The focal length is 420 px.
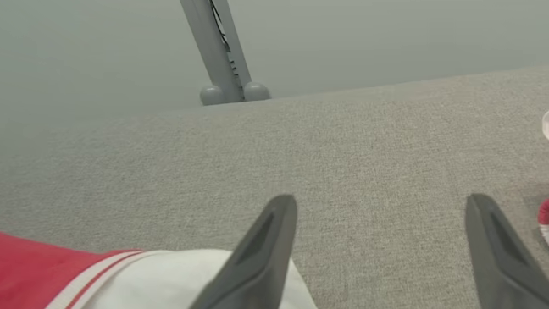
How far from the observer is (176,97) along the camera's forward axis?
76.3 centimetres

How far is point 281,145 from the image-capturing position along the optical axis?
306 mm

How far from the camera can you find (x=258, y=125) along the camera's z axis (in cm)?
34.4

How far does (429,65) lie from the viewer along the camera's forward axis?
0.64m

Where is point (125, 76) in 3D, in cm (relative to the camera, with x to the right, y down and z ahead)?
(-23.5, -12.6, 75.1)

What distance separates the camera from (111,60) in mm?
737

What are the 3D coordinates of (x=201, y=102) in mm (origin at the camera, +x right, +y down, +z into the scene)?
(-121, -87, 761)

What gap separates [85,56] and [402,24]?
496 millimetres

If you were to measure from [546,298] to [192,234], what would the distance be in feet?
0.66

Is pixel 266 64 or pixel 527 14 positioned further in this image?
pixel 266 64

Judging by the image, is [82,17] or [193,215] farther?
[82,17]

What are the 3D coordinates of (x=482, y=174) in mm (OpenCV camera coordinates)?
(122, 12, 228)

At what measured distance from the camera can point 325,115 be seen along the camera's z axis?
1.108 ft

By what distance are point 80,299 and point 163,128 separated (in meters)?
0.22

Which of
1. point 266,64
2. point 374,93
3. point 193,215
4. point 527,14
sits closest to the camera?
point 193,215

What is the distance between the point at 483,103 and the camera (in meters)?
0.30

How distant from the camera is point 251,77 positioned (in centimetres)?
71.6

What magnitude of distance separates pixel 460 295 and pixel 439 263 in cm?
1.9

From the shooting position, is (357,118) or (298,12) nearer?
(357,118)

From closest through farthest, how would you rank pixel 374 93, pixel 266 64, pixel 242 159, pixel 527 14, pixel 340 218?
pixel 340 218 → pixel 242 159 → pixel 374 93 → pixel 527 14 → pixel 266 64

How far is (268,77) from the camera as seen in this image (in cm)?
70.9

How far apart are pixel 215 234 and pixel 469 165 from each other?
0.505ft

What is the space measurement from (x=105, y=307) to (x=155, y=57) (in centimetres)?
60.0
